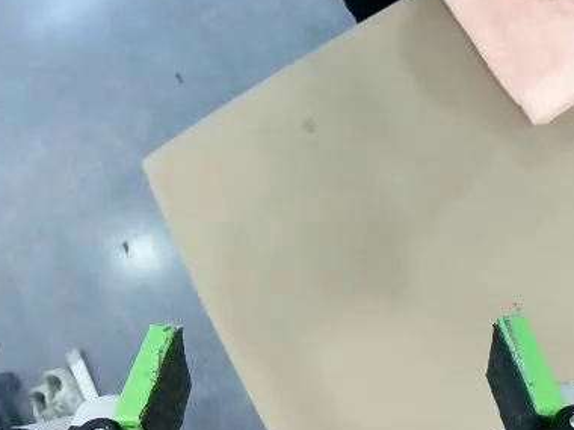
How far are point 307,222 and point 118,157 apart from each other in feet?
4.406

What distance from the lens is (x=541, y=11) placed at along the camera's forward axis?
649 mm

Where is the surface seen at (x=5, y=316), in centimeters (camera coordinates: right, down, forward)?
(-113.1, 41.2, 197.8)

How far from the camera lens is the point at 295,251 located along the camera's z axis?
2.477 feet

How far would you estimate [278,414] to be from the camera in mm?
724

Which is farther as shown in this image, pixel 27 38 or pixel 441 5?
pixel 27 38

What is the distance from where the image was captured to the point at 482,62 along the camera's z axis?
721 millimetres

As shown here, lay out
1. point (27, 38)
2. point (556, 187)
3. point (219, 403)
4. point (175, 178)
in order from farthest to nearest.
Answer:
point (27, 38) → point (219, 403) → point (175, 178) → point (556, 187)

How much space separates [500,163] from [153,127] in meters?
1.441

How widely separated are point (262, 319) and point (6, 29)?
220.8 centimetres

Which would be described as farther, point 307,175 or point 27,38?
point 27,38

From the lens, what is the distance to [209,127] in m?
0.825

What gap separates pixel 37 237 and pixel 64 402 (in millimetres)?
644

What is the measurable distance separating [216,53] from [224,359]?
41.04 inches

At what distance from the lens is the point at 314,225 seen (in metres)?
0.753

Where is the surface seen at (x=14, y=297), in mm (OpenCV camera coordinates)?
(-1081, 336, 1976)

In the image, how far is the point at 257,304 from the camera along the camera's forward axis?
75.8 cm

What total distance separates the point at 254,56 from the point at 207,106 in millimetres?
234

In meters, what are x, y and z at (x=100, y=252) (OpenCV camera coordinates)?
(-0.667, 0.139, 1.885)

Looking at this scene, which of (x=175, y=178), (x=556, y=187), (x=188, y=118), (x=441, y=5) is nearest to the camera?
(x=556, y=187)

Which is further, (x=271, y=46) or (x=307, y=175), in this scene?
(x=271, y=46)

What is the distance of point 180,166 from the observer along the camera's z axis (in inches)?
32.59

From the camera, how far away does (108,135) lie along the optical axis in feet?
6.386
